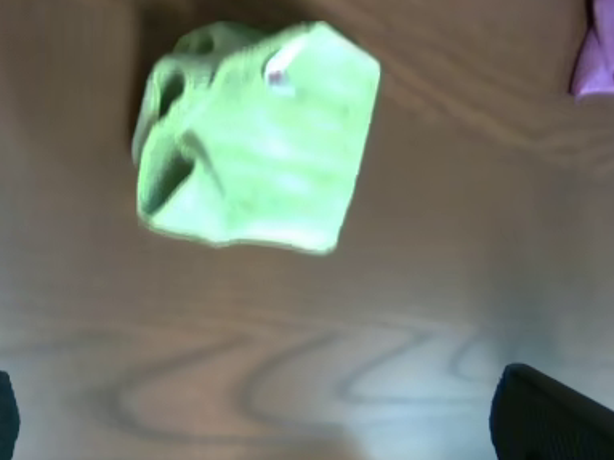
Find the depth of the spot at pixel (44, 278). 26.2 cm
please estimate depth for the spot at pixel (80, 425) 29.2 cm
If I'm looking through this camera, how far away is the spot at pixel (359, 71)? 31.9 cm
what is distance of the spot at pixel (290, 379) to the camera 38.6 cm
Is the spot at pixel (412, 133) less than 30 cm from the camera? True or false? false
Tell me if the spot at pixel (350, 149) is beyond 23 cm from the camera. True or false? true
